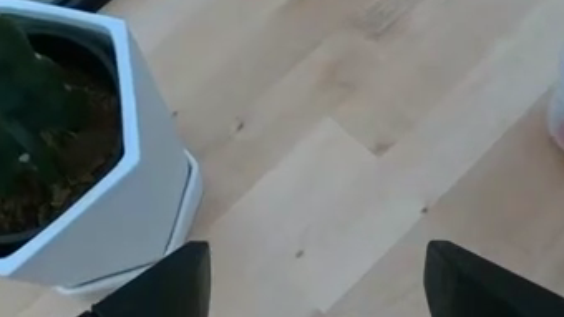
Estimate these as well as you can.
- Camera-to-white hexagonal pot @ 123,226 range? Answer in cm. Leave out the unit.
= 27.1
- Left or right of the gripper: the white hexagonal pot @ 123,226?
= left
